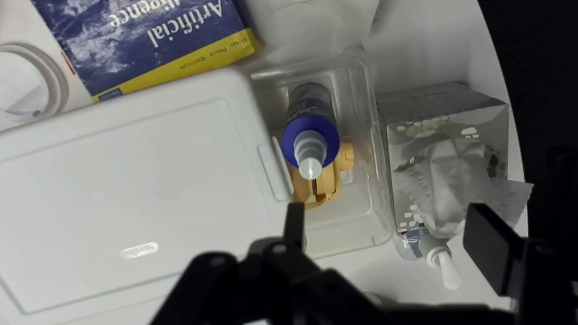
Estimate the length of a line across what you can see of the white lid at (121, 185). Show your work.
Real span ≈ 19.9 cm
Edge pixels: (98, 103), (154, 297)
Apparent span = √((154 − 98)² + (297 − 103)²) = 202 px
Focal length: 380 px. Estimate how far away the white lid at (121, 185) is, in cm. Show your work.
Distance from the camera = focal length × real span ÷ apparent span = 380 × 19.9 ÷ 202 = 37.4 cm
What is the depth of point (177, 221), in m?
0.363
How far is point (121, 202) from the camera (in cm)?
35.2
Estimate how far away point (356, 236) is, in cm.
42.7
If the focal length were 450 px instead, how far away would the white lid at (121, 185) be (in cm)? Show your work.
Distance from the camera = focal length × real span ÷ apparent span = 450 × 19.9 ÷ 202 = 44.3 cm
